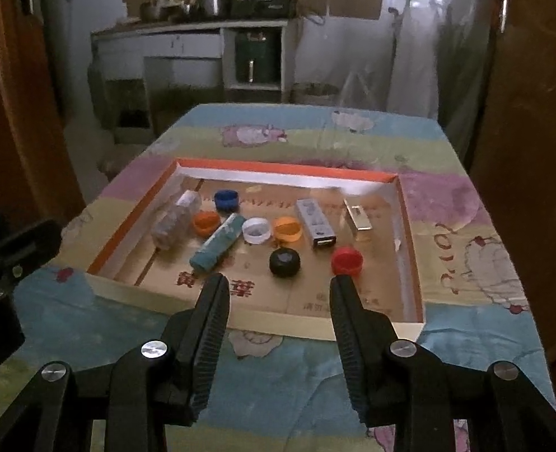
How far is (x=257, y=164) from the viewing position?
0.440 meters

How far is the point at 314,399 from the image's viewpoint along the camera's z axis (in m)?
0.231

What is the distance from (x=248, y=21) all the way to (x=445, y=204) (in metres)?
1.476

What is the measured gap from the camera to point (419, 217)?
1.308ft

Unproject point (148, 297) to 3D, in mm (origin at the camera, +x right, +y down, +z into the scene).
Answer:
(-111, 63, 280)

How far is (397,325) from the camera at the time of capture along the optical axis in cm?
24.4

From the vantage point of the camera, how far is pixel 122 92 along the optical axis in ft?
6.249

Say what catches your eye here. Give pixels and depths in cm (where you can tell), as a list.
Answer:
- clear bottle [177, 219]
- shallow cardboard tray [409, 252]: 32.0 cm
- pastel cartoon cloth [289, 437]: 20.8 cm
- teal tube [219, 241]: 34.7 cm

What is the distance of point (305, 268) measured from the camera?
0.334 metres

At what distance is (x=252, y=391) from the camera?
9.36 inches

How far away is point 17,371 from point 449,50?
1978 mm

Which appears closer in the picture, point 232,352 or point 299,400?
point 299,400

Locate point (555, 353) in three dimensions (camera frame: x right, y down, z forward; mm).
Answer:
(548, 272, 490)

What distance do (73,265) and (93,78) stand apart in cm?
219.6

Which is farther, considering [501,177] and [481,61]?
[481,61]

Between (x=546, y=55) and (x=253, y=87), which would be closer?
(x=546, y=55)

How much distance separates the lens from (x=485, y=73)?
0.997 meters

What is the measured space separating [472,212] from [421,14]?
3.882 feet
